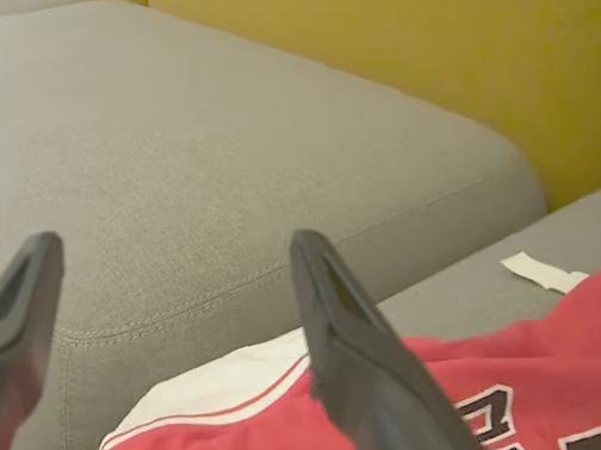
In the comparison between the spot at pixel 570,395 and the spot at pixel 324,60, the closer to the camera is the spot at pixel 570,395.
In the comparison between the small white tag at pixel 541,272 and the spot at pixel 558,76, the closer to the camera is the small white tag at pixel 541,272.
In the comparison between the spot at pixel 361,51 and the spot at pixel 128,163, the closer to the camera is the spot at pixel 128,163.
The direct distance between the spot at pixel 570,395 and the small white tag at pixel 541,272 works out to 145 mm.
Along the camera's viewing axis, the spot at pixel 142,235 is 469 mm out.
